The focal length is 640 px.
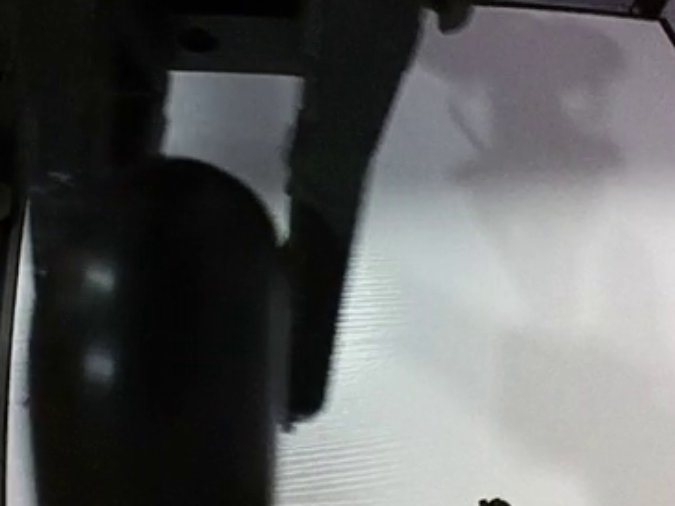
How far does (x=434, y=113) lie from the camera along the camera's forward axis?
57.2 cm

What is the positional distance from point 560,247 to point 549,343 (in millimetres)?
90

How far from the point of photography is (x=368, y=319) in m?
0.468

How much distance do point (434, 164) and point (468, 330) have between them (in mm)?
154

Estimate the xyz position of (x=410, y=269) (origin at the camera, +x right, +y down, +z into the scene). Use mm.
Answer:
(57, 13, 492)

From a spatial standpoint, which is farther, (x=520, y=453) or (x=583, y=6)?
(x=583, y=6)

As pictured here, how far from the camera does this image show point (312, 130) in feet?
0.234

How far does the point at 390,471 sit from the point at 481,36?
17.75 inches

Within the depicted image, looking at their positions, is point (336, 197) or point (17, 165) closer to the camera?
point (336, 197)

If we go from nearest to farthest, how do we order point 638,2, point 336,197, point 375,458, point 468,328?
point 336,197 → point 375,458 → point 468,328 → point 638,2

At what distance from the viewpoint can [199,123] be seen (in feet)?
1.742

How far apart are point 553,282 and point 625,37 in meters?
0.368

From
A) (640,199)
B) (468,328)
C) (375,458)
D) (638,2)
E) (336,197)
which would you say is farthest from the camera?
(638,2)

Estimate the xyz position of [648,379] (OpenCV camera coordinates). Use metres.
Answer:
(0.255, 0.105, 0.473)

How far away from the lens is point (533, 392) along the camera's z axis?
1.498 ft

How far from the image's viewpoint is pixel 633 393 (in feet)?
1.526

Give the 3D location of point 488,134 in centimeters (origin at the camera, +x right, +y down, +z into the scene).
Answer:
(14.1, -10.8, 57.0)

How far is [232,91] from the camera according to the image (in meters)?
0.553

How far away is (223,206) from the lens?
0.062 meters

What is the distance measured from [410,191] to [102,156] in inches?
18.37

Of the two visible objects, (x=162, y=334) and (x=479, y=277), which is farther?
(x=479, y=277)

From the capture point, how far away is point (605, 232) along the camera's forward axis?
0.536 m

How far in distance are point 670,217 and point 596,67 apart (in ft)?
0.633
